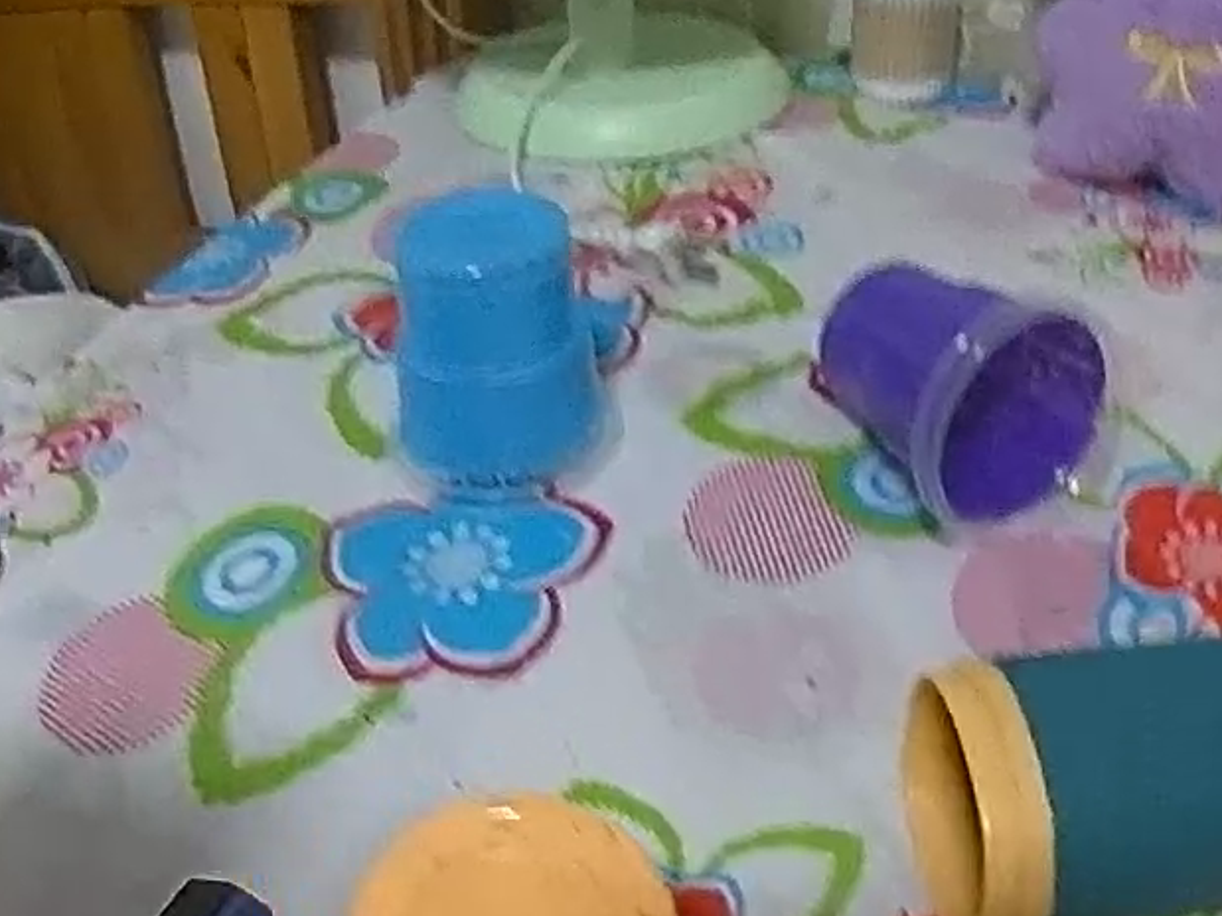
To place a cup beside the purple cup at pixel x=948, y=378 on the side away from the blue cup at pixel x=498, y=385, should it go right or left of the purple cup at pixel x=948, y=378 in the image?
Right
Hauling the purple cup at pixel x=948, y=378 over to the blue cup at pixel x=498, y=385, which side of the purple cup at pixel x=948, y=378 is the leading side, left or right?
Left
